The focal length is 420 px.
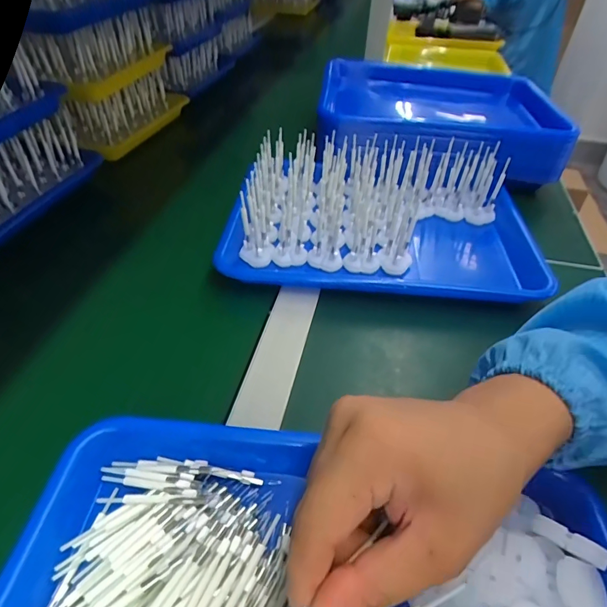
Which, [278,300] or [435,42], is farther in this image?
[435,42]

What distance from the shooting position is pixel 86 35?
55.3cm

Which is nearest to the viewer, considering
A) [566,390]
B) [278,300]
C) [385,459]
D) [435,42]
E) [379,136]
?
[385,459]

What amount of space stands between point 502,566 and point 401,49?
3.975ft

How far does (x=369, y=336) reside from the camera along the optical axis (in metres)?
0.39

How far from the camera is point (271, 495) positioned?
0.868ft

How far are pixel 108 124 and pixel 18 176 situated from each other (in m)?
0.17

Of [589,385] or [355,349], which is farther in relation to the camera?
[355,349]

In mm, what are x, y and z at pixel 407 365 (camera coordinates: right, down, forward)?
(90, 54, 360)

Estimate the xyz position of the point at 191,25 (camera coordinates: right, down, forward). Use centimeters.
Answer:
(-20.4, -50.9, 76.1)

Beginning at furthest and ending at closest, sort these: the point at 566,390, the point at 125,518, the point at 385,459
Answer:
the point at 125,518 → the point at 566,390 → the point at 385,459

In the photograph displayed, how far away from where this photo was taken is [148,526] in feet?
0.79

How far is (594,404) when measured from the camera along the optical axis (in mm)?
225

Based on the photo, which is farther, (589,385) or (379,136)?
(379,136)

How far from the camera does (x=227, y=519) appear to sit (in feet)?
0.80

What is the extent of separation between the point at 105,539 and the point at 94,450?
55 millimetres

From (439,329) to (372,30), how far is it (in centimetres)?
62.8

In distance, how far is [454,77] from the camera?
0.72 metres

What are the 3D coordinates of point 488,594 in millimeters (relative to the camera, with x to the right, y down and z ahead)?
(95, 149, 213)

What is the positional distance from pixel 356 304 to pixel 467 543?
261 millimetres

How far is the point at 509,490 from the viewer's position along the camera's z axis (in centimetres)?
18.1

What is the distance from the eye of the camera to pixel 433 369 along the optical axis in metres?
0.36
